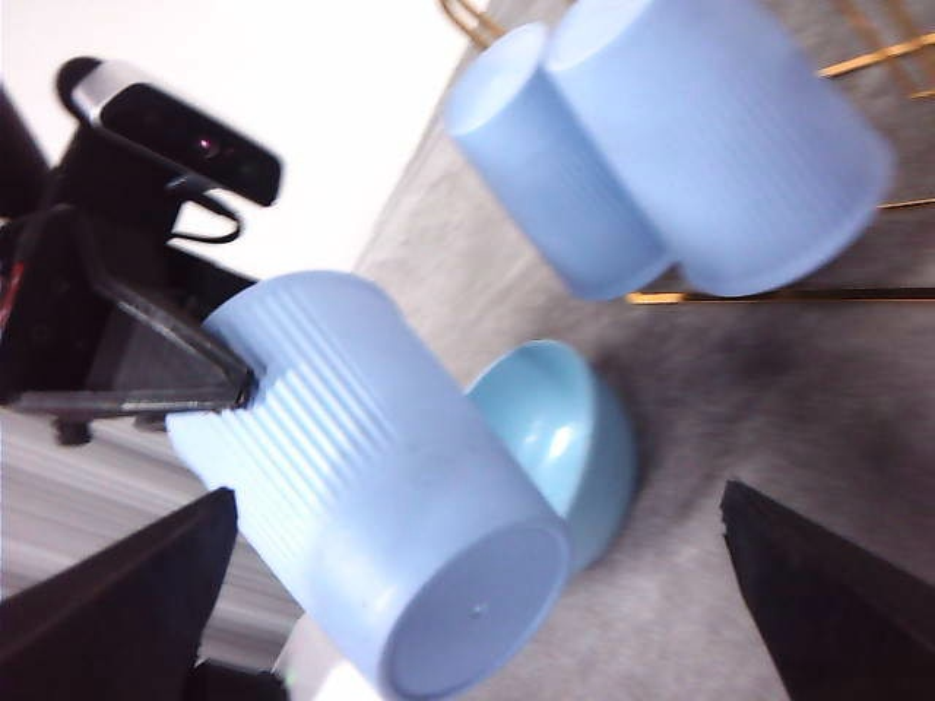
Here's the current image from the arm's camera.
Gripper pointing at the cup with under 2.2 cm of offset from its axis?
=> No.
On which side, left or right, of the fingers is the bowl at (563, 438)?
=> Right.
What depth does the camera see the bowl at?
=> 34.1 cm.
